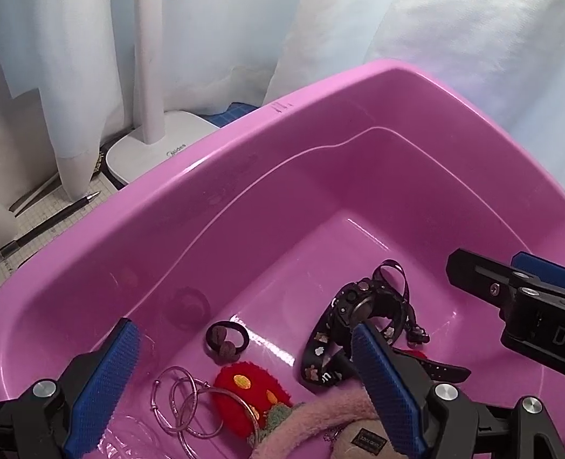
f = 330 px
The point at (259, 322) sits 287 mm from the camera.
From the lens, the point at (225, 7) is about 289 mm away.
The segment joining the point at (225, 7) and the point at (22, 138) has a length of 257 mm.
